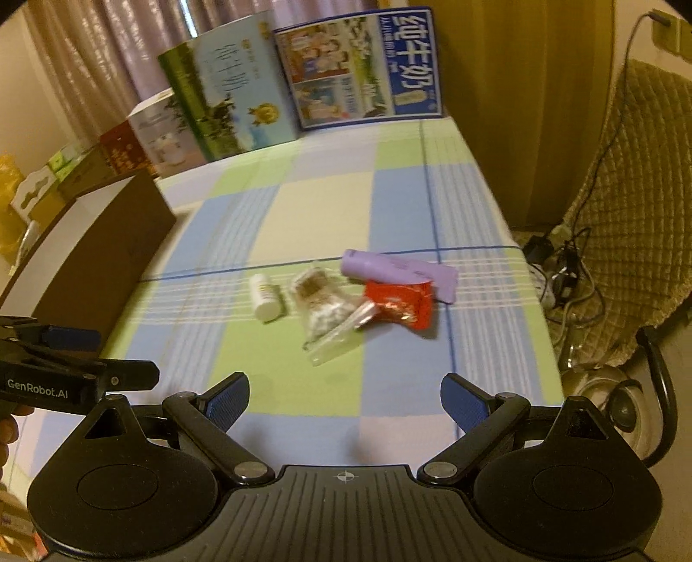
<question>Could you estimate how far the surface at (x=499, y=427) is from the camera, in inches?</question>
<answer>2.8</answer>
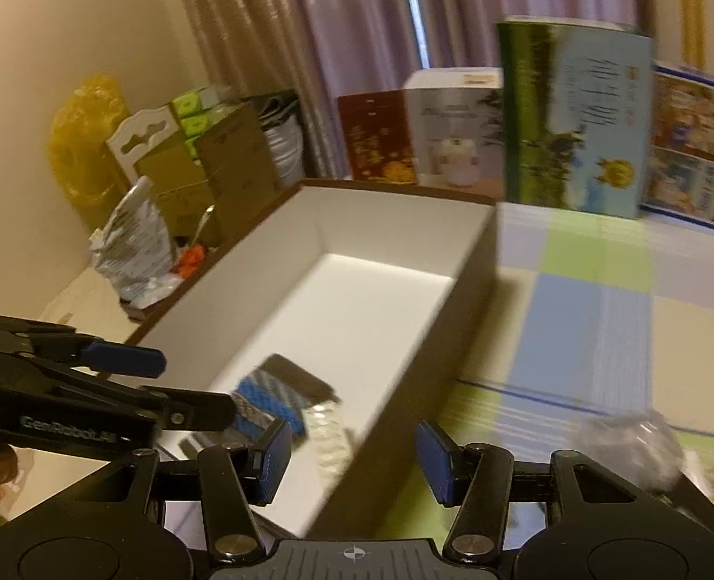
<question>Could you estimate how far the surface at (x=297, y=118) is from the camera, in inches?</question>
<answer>60.1</answer>
